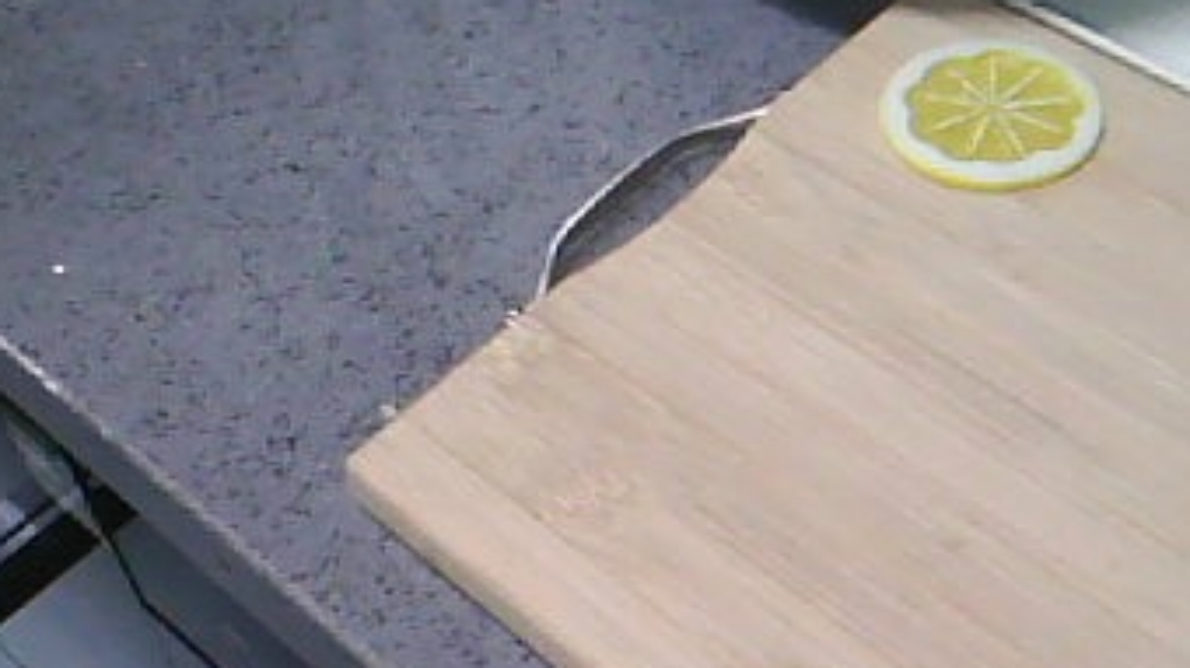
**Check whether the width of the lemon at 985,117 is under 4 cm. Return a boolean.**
False

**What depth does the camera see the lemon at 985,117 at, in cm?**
Around 46.6 cm.

